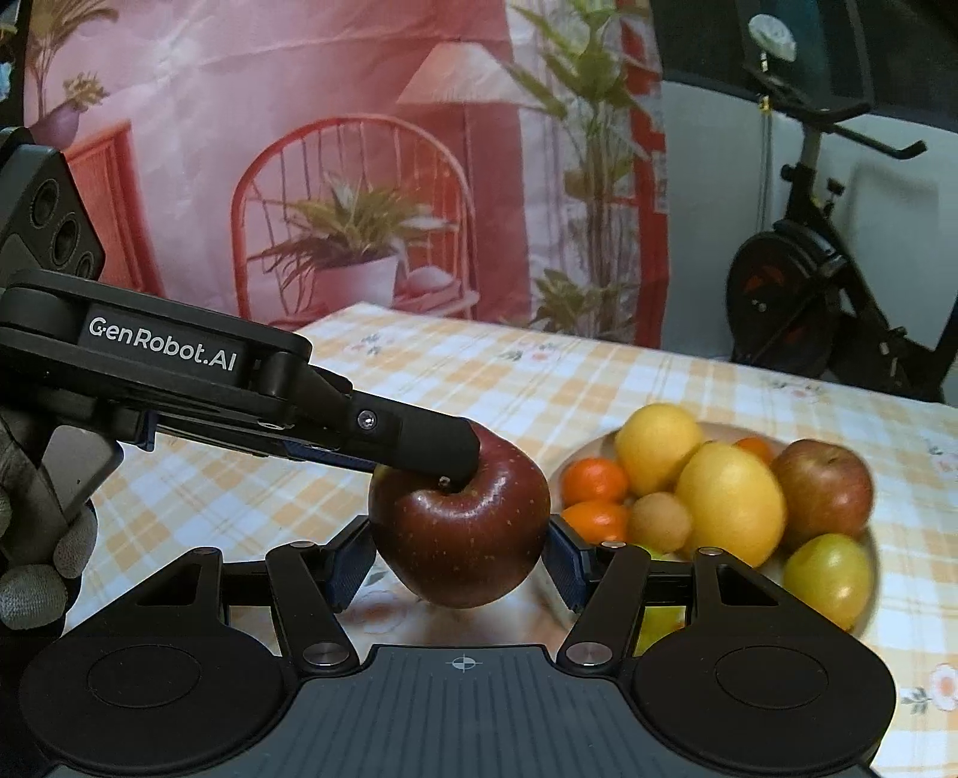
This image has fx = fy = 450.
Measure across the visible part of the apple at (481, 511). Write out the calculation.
True size ≈ 5.3 cm
Endpoints: (383, 559), (546, 480)
Size in the image = sqrt((546 - 383)^2 + (559 - 480)^2) = 181 px
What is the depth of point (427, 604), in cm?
20.6
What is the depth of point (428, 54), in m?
0.549
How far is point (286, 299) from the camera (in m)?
0.666
